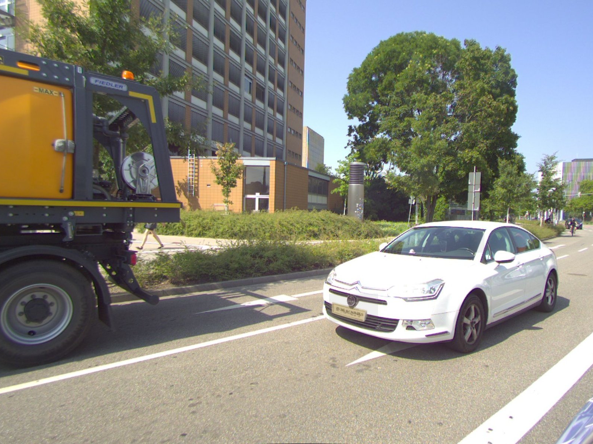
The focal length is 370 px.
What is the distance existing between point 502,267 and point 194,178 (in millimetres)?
25617

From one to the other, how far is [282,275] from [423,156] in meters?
7.69

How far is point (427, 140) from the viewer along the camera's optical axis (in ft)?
45.4

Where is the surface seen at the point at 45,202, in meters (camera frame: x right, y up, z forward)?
(-2.56, 0.19, 3.82)

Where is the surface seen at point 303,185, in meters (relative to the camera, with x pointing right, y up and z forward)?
(0.63, 2.98, 31.19)

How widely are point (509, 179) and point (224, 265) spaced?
20.1m

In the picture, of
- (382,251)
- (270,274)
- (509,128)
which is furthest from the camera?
(509,128)

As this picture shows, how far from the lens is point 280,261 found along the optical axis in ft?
30.0

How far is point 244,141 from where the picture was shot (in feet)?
152

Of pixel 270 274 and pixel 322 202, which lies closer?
pixel 270 274

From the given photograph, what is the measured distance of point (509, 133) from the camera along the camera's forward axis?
31591 mm

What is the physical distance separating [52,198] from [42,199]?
9cm

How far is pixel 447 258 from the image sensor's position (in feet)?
14.5

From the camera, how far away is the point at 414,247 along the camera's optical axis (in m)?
5.13

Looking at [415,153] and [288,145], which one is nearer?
[415,153]

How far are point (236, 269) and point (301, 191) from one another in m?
22.4

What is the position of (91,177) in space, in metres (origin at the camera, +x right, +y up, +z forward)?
(-3.31, 0.70, 6.04)

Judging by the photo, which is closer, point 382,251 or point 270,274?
point 382,251

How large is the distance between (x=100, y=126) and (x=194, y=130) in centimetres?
206

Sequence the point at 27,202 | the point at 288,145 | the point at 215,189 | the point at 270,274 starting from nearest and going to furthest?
the point at 27,202, the point at 270,274, the point at 215,189, the point at 288,145

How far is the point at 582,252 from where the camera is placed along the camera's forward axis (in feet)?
52.4

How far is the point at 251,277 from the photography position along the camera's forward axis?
8385 mm

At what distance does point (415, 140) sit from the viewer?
14.4m
